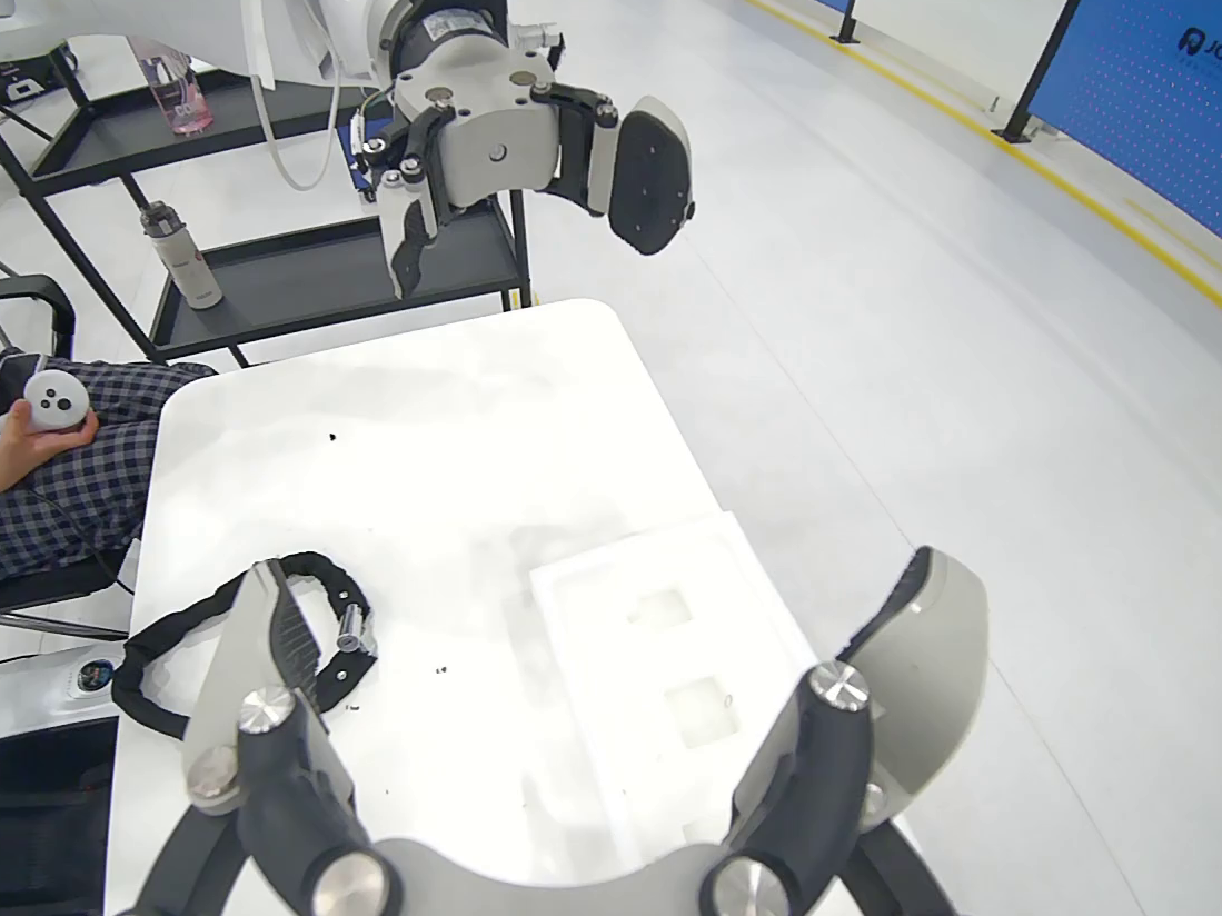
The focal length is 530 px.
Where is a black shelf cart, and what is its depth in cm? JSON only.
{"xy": [244, 268], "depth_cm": 109.4}
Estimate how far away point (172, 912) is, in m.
0.07
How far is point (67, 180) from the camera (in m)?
0.72
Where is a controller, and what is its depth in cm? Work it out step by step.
Location: (56, 404)
Opposite edges: (31, 402), (88, 396)
Span in the image = sqrt((88 - 31)^2 + (402 - 396)^2) = 57 px
True span: about 6.4 cm
Depth = focal length * true span / span in the image = 530 * 6.4 / 57 = 59.5 cm
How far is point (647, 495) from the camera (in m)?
0.56
